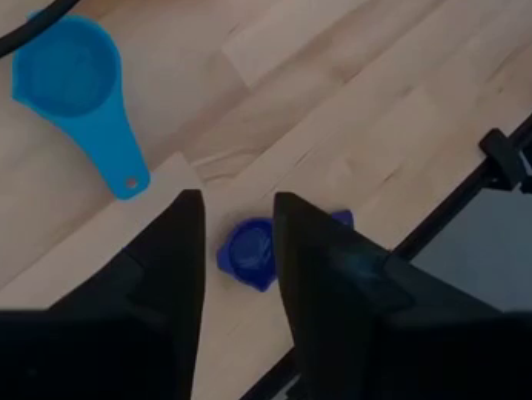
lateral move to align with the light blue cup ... 11 cm to the left.
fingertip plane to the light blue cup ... 25 cm.
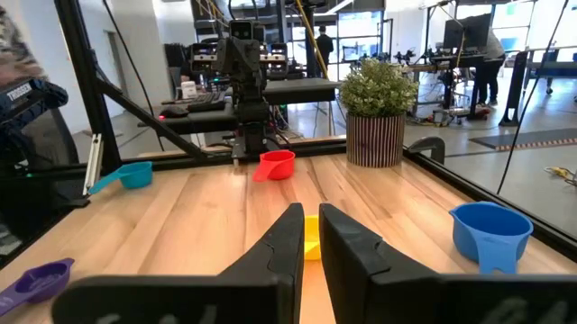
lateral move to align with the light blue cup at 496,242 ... 22 cm to the right.
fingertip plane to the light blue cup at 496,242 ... 17 cm.
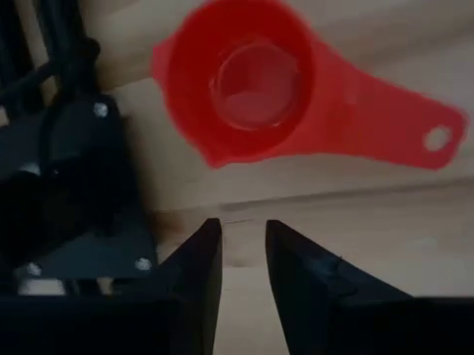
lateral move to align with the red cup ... 2 cm to the right.
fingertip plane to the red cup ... 9 cm.
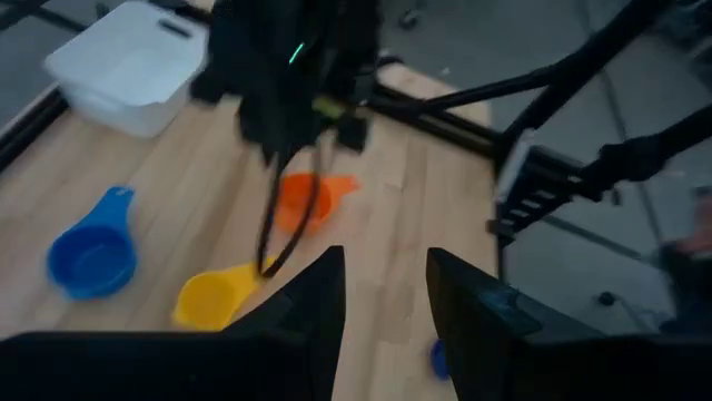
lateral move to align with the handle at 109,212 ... 31 cm to the left.
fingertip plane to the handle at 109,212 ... 30 cm.
